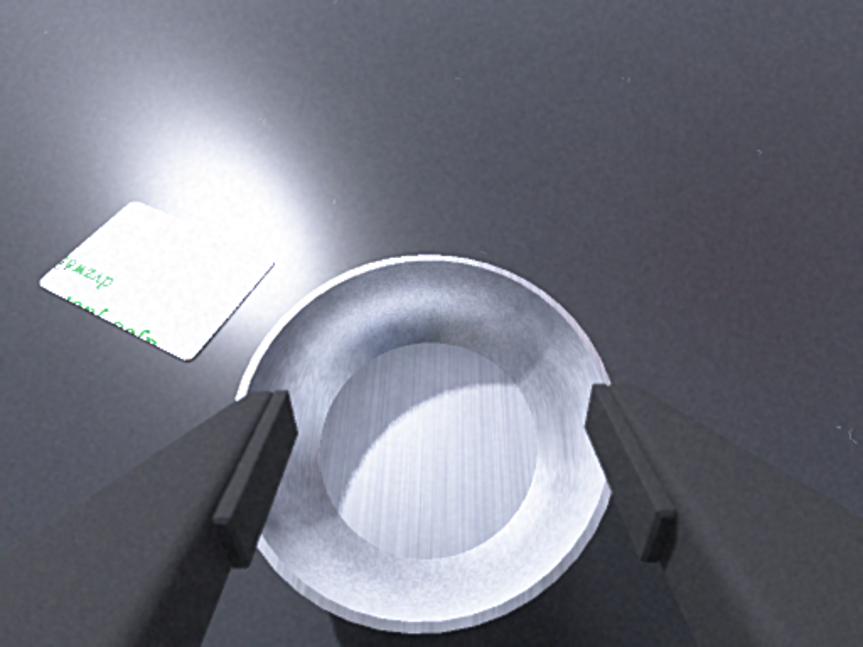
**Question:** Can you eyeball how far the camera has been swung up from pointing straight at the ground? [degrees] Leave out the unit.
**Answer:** 32

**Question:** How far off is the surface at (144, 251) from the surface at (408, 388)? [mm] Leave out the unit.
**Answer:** 137

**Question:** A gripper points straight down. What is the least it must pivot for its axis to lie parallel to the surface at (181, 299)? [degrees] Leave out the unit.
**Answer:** 90

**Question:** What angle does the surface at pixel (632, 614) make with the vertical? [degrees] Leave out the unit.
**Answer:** 90

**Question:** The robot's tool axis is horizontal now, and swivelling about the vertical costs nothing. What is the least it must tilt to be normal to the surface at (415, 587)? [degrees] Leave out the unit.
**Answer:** 38

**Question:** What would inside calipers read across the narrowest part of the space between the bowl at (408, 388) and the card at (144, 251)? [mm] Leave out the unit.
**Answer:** 50

